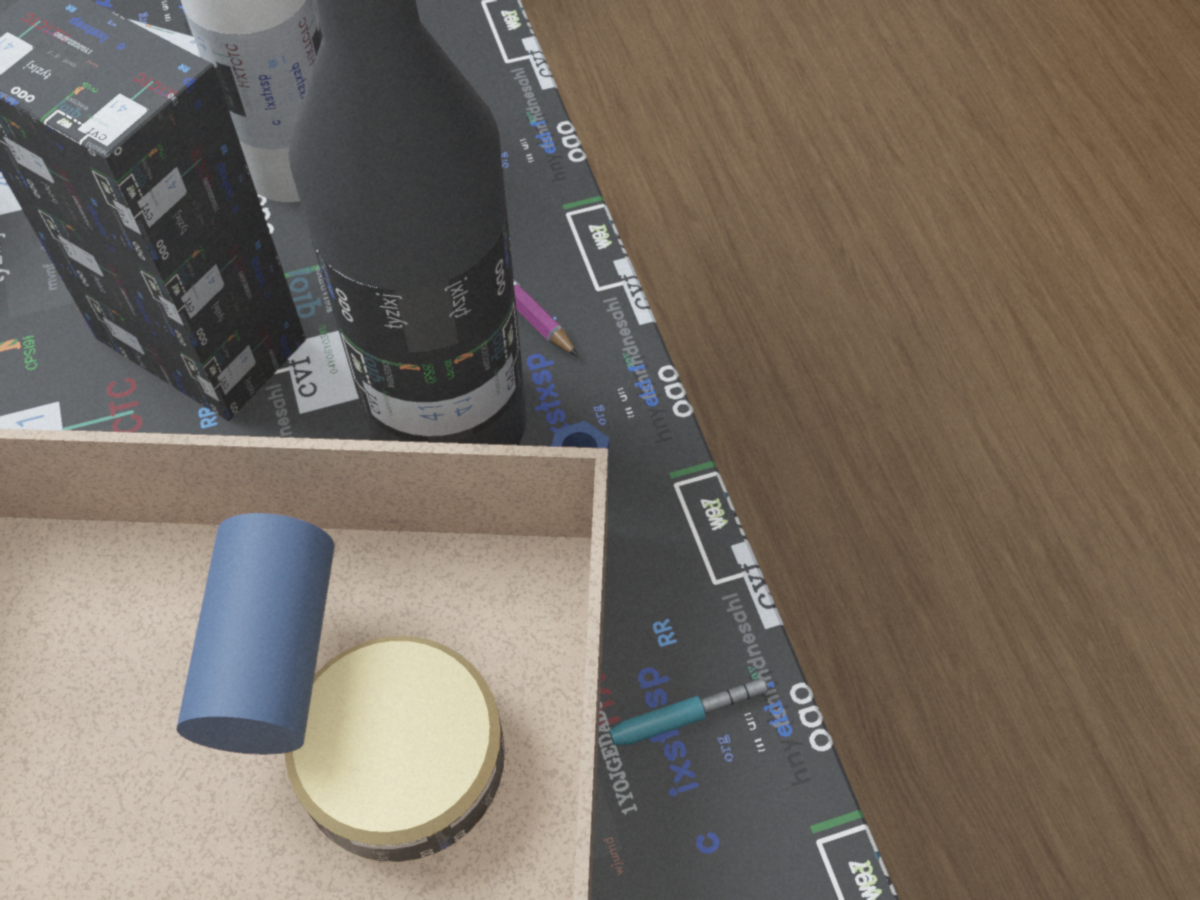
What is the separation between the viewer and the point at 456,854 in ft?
1.721

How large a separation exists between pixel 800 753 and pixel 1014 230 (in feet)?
4.950

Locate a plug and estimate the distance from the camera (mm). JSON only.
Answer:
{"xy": [681, 714], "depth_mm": 547}

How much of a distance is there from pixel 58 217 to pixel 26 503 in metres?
0.131

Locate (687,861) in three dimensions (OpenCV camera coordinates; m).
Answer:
(0.035, 0.165, 0.526)

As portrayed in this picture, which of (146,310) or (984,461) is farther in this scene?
(984,461)

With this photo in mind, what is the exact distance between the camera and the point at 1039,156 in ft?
6.458

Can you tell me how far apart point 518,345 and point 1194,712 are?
124.5 centimetres

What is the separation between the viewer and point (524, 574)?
58.8 cm

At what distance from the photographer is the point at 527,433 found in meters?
0.629

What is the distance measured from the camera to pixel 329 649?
0.570 meters

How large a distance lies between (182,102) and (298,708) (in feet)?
0.764

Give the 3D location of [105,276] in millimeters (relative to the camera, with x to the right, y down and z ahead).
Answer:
(-217, -76, 576)

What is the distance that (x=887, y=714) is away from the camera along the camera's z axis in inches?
60.03

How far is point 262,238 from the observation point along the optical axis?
583 millimetres

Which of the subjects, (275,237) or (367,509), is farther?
(275,237)

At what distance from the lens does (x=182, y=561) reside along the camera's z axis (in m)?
0.592

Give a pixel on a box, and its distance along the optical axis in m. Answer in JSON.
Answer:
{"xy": [143, 198], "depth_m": 0.504}

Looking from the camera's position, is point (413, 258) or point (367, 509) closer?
point (413, 258)
